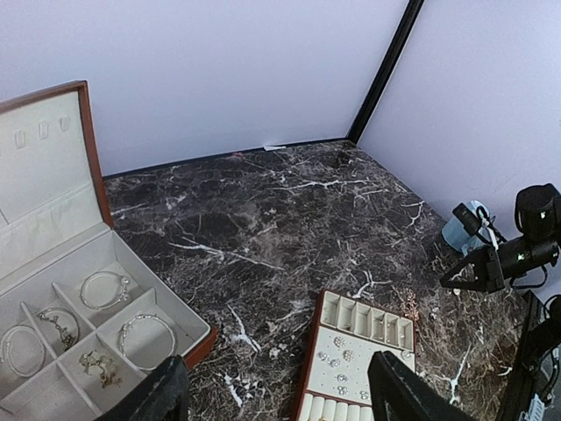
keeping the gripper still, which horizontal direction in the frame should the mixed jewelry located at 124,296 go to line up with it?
Right
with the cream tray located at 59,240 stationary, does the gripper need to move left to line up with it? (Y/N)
Y
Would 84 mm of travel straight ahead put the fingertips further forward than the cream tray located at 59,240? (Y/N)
N
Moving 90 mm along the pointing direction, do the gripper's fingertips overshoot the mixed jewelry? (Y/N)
N
